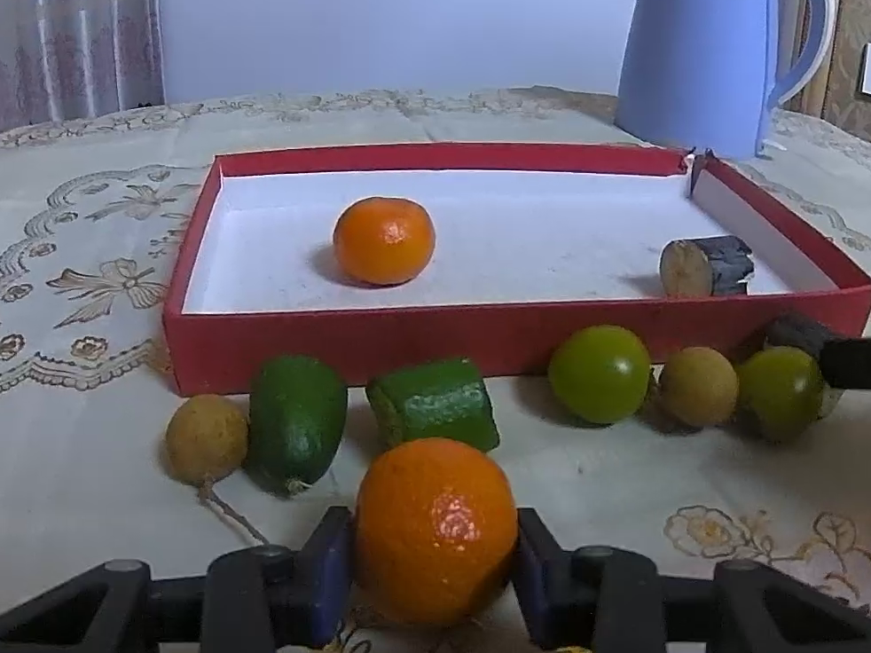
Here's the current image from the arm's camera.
| true width of the orange at 436,517 | 3 cm. |
| the blue kettle at 698,84/the orange at 436,517 farther from lens | The blue kettle. |
| viewer distance to the red tray at 550,237 | 36 cm. |
